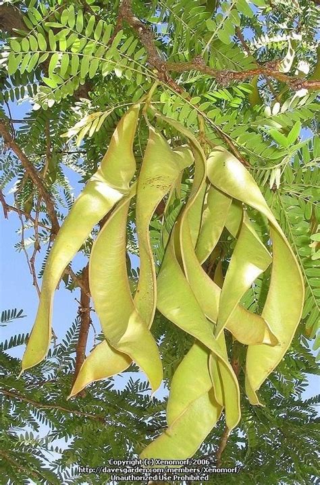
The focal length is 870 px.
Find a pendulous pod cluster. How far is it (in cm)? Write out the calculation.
Location: (176, 280)
Endpoints: (136, 104), (208, 431)
Size in pixels = √((208 - 136)² + (431 - 104)²) = 335 px
True size ≈ 34.6 cm
Distance = focal length × true size / size in pixels = 870 × 34.6 / 335 = 89.9 cm
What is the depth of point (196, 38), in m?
1.197
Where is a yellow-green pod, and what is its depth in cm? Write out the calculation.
Location: (82, 226)
Endpoints: (21, 364), (137, 105)
Size in pixels = √((137 - 21)² + (364 - 105)²) = 284 px
True size ≈ 28.8 cm
Distance = focal length × true size / size in pixels = 870 × 28.8 / 284 = 88.2 cm
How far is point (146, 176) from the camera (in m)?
0.869
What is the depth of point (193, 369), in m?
0.953
